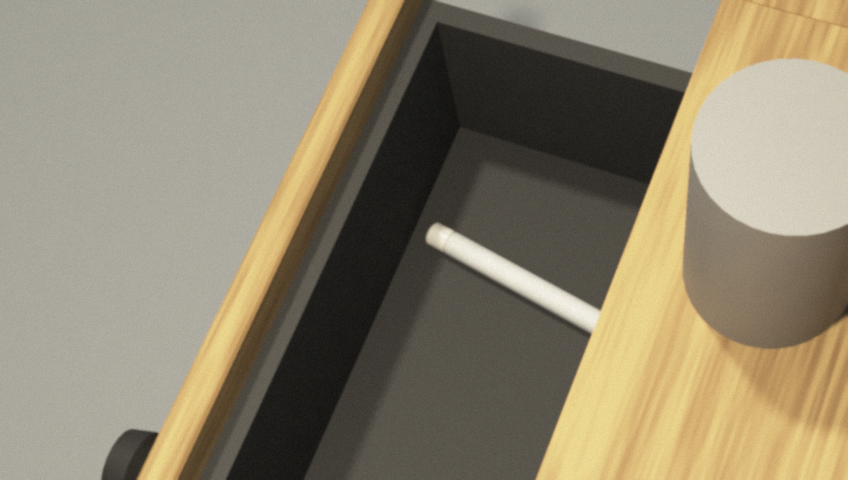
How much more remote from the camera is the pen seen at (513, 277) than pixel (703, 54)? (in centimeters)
9.2 cm
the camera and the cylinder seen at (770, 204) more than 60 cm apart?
no
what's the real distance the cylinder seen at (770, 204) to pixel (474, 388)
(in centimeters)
21.5 cm
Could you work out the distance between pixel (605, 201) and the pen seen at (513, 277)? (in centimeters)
5.0 cm
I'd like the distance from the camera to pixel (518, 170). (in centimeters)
60.1 cm
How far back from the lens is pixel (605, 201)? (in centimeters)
59.1 cm
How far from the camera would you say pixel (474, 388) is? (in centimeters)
56.7 cm
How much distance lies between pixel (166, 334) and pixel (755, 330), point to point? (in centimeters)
50.5 cm
